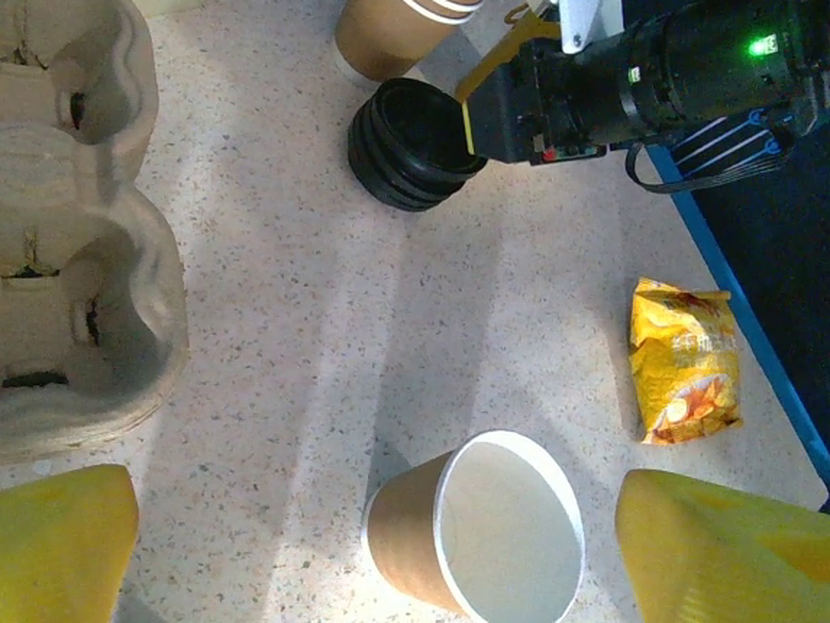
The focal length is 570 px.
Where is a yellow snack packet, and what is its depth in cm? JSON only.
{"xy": [682, 332], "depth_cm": 45.6}
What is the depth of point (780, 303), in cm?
62.3
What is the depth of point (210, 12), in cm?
40.1
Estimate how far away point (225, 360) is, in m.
0.31
